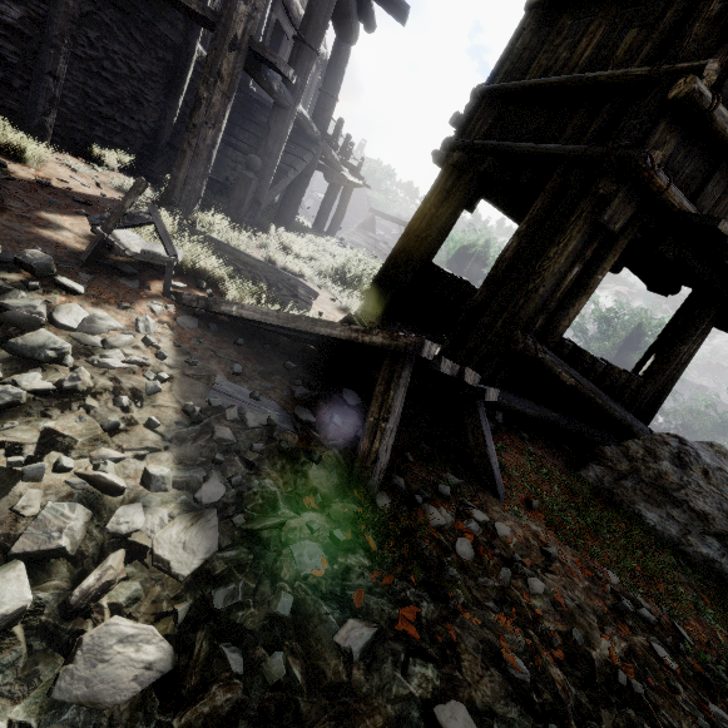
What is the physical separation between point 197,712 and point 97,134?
768 centimetres

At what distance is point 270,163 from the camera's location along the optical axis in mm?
7217

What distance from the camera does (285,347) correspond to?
11.1 ft

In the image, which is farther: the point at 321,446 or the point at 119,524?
the point at 321,446

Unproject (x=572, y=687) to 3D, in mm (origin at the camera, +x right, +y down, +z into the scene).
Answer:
(890, 1386, 1781)

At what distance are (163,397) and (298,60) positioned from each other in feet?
22.9

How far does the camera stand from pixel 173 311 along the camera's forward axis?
294 centimetres

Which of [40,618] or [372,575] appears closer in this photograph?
[40,618]

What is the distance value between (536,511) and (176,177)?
18.5ft

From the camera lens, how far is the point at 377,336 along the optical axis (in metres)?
2.21

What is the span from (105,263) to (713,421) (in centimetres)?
3936

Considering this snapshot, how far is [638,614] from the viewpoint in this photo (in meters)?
2.50

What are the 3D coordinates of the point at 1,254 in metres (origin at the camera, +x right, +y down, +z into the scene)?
(-2.30, -0.69, 2.47)

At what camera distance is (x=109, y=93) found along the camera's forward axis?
5.97m

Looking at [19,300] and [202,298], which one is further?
[202,298]

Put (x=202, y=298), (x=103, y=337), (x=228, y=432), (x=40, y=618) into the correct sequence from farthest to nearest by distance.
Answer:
(x=202, y=298) > (x=103, y=337) > (x=228, y=432) > (x=40, y=618)

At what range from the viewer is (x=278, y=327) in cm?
293

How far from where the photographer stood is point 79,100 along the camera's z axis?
18.2 feet

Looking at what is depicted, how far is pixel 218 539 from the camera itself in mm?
1661

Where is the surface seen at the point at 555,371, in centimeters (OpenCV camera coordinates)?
(223, 8, 473)

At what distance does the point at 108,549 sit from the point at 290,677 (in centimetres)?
80

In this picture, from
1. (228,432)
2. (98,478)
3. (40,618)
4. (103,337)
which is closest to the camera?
(40,618)

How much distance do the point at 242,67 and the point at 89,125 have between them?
2799 mm
